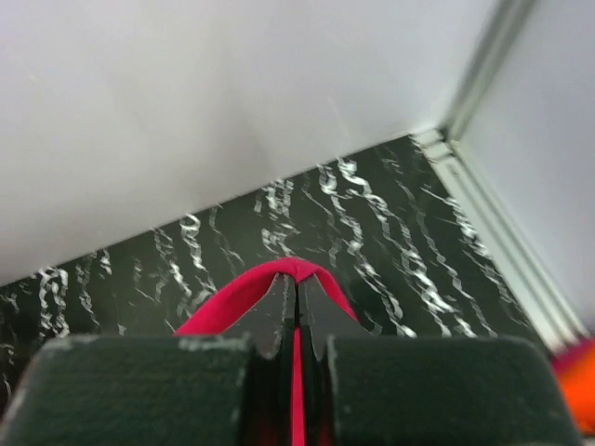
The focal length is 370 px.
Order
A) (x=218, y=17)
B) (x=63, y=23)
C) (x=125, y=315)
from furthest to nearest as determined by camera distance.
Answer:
(x=125, y=315) → (x=218, y=17) → (x=63, y=23)

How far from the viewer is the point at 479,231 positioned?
0.511 m

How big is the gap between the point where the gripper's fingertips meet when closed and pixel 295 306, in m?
0.047

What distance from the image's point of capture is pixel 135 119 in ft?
1.178

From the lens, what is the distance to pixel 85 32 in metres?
0.271

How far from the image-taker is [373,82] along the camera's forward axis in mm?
446

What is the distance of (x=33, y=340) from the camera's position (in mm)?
493

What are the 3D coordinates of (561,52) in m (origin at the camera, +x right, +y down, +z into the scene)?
(0.271, -0.182, 0.375)

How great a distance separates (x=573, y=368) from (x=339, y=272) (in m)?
0.283

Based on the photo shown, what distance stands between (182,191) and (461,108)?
42.4 centimetres

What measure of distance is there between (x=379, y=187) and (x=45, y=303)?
512mm

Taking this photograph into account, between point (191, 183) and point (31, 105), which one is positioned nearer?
point (31, 105)

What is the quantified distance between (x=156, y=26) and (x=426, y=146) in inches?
16.95

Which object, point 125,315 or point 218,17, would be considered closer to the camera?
point 218,17

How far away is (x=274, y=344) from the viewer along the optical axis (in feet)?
0.239

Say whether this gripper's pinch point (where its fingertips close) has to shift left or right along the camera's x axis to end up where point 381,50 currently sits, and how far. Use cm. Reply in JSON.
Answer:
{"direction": "right", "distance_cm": 9.1}

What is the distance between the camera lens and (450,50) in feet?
1.466

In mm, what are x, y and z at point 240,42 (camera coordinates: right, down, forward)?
(-55, -168, 328)

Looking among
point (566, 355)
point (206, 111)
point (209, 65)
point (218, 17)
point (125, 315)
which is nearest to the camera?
point (218, 17)

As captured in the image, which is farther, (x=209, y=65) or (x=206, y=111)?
(x=206, y=111)

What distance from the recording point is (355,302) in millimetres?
484

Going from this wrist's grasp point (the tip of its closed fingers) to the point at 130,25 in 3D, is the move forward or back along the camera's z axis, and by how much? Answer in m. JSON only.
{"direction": "forward", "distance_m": 0.130}

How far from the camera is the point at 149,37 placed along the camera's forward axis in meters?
0.293

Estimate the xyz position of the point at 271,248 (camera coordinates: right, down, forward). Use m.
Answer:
(-0.043, 0.031, 0.522)

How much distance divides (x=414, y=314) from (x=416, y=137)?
28.3cm

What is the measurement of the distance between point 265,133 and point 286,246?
16.1cm

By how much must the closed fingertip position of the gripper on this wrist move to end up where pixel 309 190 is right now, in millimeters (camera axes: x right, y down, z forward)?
(14, -74, 405)
